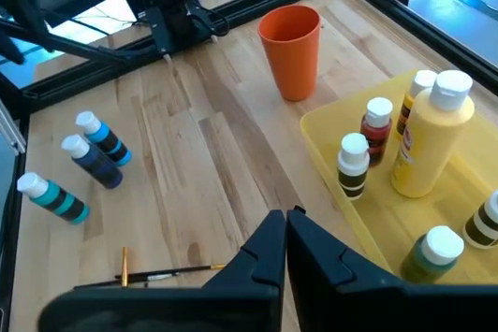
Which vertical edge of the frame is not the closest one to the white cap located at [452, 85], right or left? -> Left.
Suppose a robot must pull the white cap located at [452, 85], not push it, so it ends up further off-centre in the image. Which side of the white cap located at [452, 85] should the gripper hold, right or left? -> Right.
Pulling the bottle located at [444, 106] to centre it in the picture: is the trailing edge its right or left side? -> Right.
